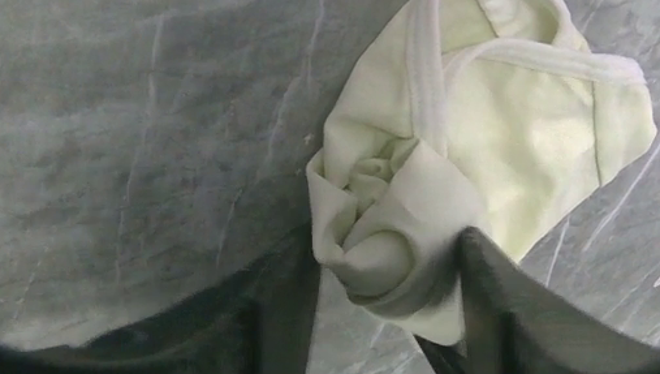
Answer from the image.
1. How far is pixel (x=401, y=319) from pixel (x=444, y=44)?
(A) 12.1 cm
(B) 4.2 cm
(C) 2.4 cm
(D) 7.1 cm
(D) 7.1 cm
2. Need depth of pixel (x=388, y=74) from the camera.
(A) 49.2 cm
(B) 13.2 cm
(C) 25.5 cm
(D) 6.8 cm
(B) 13.2 cm
3. How much distance separates the camera from pixel (x=357, y=240)?
(A) 8.0 cm
(B) 13.4 cm
(C) 37.2 cm
(D) 22.3 cm
(B) 13.4 cm
